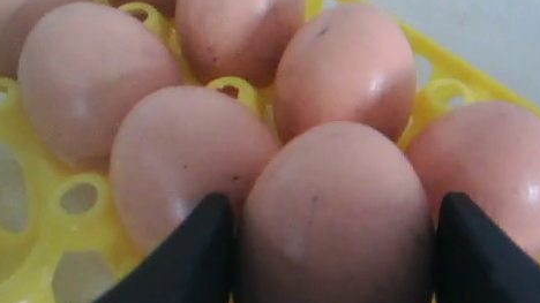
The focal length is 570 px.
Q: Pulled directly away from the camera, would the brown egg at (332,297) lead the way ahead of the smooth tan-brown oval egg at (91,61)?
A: no
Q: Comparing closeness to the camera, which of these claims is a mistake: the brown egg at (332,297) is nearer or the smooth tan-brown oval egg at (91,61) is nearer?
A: the smooth tan-brown oval egg is nearer
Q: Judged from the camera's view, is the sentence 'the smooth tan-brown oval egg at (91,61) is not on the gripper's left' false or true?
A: false
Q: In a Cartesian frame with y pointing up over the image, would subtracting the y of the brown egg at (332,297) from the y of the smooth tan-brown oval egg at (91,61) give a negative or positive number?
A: positive
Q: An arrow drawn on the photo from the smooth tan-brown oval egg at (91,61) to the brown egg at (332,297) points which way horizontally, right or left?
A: right
